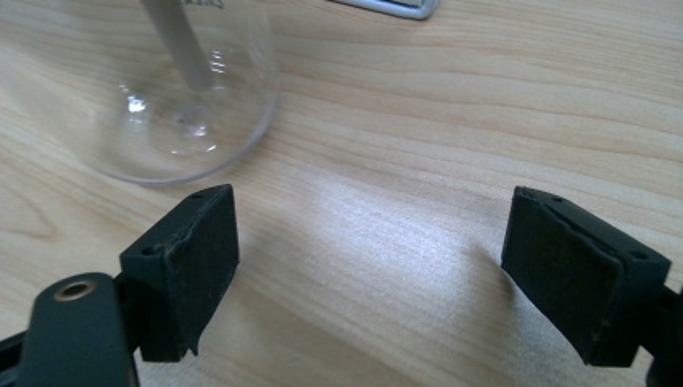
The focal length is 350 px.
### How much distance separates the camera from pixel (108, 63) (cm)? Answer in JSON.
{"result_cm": 14.8}

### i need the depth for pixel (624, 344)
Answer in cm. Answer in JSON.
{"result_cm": 6.3}

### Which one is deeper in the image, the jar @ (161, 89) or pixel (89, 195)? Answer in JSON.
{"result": "jar @ (161, 89)"}

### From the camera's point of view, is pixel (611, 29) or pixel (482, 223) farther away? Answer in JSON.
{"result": "pixel (611, 29)"}

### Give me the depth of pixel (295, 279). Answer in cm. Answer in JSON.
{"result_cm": 10.3}

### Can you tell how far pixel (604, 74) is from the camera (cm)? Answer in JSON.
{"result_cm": 14.3}

